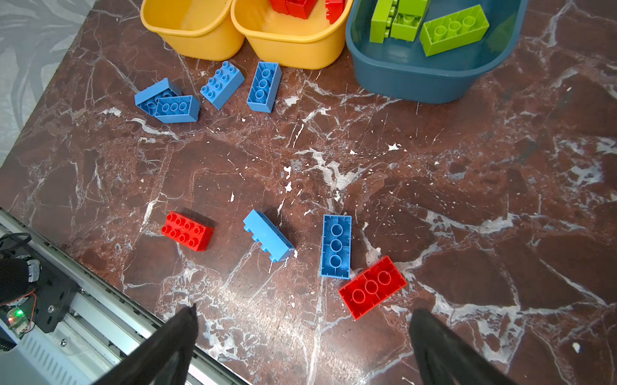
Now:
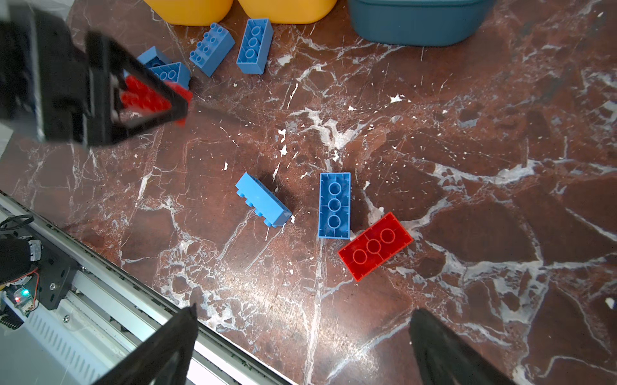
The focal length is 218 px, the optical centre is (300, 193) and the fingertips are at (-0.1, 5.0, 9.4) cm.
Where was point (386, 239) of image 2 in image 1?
[383, 281]
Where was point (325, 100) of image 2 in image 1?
[329, 142]
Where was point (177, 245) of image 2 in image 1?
[181, 273]
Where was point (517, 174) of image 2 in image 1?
[499, 225]
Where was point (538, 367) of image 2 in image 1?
out of view
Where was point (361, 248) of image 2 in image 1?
[360, 288]
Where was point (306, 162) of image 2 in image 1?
[309, 200]
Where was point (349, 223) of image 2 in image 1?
[349, 263]
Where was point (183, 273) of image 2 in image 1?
[186, 301]
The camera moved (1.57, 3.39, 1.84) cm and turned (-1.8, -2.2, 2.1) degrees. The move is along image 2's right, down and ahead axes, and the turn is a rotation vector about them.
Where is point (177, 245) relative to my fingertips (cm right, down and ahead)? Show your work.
Same point in image 1: (181, 273)
Lens distortion: small, but non-square pixels can throw off triangulation
Depth by eye ≈ 29.2 cm
Right of the camera ≈ -16.4 cm
Down from the camera ≈ 6.5 cm
Offset = (right, down, depth) - fingertips = (-16.4, 6.5, 29.2) - (-0.1, 5.0, 9.4) = (-16.3, 1.5, 19.8) cm
Between the fingers? no
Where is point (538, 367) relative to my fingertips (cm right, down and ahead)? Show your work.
Same point in image 1: out of view, so can't triangulate
Depth by eye ≈ 17.8 cm
Right of the camera ≈ 19.5 cm
Down from the camera ≈ 13.3 cm
Offset = (right, down, depth) - fingertips = (19.5, 13.3, 17.8) - (-0.1, 5.0, 9.4) = (19.6, 8.3, 8.4) cm
Between the fingers? no
